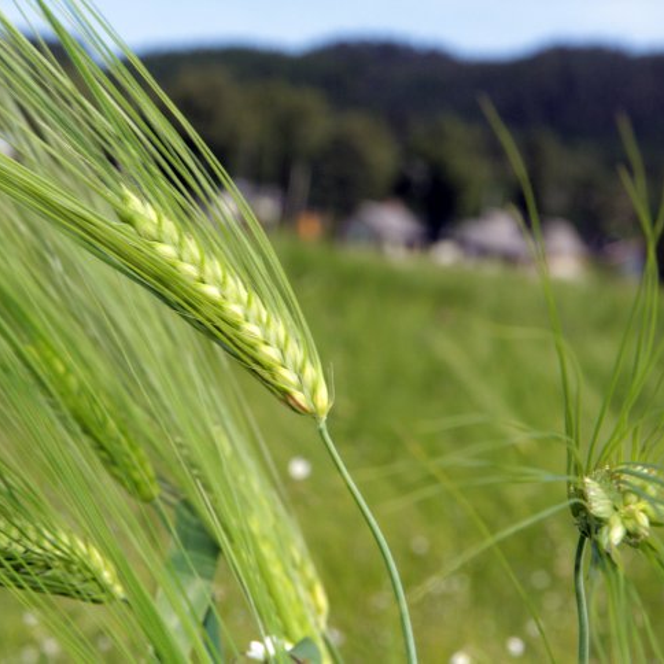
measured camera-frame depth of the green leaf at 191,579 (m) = 0.586
